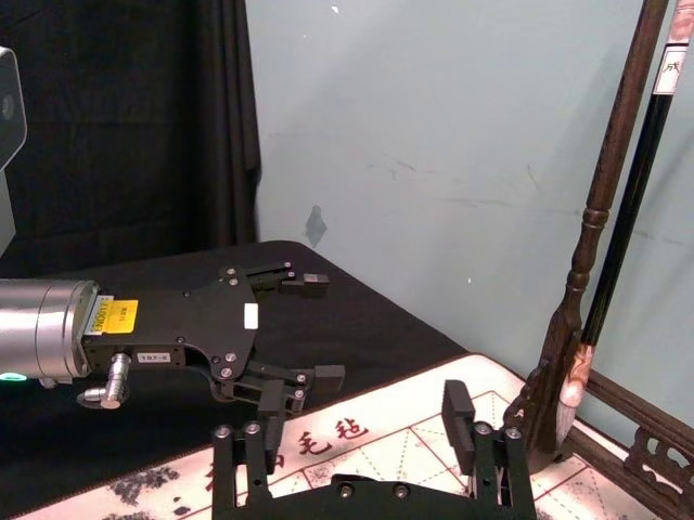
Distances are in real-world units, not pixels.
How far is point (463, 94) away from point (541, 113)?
0.092 metres

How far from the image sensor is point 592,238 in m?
0.250

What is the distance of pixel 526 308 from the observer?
0.419m

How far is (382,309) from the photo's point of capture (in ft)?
1.865

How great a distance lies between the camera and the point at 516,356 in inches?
17.20

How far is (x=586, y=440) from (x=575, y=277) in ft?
0.356

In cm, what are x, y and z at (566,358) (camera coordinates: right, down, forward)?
(13.9, 6.1, 26.6)

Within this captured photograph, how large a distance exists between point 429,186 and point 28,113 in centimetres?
63.7

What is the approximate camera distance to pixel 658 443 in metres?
0.236

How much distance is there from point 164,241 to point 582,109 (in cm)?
75.5

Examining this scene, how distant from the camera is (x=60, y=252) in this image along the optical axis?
29.49 inches

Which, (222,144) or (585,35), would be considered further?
(222,144)

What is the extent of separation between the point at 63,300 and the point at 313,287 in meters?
0.155

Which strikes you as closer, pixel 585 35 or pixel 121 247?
pixel 585 35

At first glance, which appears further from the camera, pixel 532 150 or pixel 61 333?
pixel 532 150

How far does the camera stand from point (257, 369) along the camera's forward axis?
246mm

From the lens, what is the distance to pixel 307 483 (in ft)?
1.019

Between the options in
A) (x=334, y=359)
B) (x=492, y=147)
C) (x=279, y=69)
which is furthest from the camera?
(x=279, y=69)

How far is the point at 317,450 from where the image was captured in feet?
1.117

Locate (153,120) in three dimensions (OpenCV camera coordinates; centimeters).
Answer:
(-34.8, -25.5, 77.6)

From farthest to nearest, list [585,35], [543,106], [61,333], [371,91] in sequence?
[371,91] > [543,106] > [585,35] > [61,333]

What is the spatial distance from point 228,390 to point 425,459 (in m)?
0.179

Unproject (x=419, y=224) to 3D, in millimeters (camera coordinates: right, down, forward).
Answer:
(93, -44, 528)
